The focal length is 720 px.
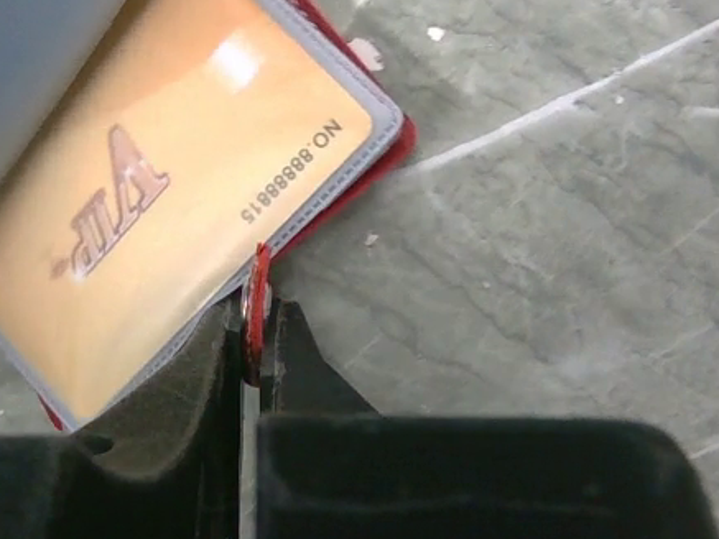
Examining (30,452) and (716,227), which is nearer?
(30,452)

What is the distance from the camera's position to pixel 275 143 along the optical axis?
139mm

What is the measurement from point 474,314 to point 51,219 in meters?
0.09

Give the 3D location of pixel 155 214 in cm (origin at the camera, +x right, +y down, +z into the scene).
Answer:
(-4.2, -1.1, 14.5)

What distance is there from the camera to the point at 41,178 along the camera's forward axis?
5.76 inches

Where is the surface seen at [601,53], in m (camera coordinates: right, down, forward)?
(0.047, -0.042, 0.141)

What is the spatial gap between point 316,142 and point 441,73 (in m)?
0.03

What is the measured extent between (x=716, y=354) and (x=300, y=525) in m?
0.14

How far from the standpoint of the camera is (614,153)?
145 mm

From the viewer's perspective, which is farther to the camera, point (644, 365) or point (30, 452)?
point (644, 365)

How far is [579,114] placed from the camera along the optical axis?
14.4cm

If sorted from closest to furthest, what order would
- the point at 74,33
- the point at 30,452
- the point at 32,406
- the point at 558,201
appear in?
the point at 30,452
the point at 74,33
the point at 558,201
the point at 32,406

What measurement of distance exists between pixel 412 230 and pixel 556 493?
0.12 m

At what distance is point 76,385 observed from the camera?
0.15m

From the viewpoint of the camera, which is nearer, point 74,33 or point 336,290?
point 74,33

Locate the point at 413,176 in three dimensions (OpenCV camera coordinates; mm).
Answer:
(11, -19, 149)

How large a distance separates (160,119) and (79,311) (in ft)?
0.15

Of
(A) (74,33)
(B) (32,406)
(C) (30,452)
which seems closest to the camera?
(C) (30,452)

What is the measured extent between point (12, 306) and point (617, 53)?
0.448ft

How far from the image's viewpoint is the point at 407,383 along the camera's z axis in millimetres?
158

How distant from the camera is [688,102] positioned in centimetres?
14.1

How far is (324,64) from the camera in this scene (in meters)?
0.14

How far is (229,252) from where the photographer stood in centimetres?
14.4
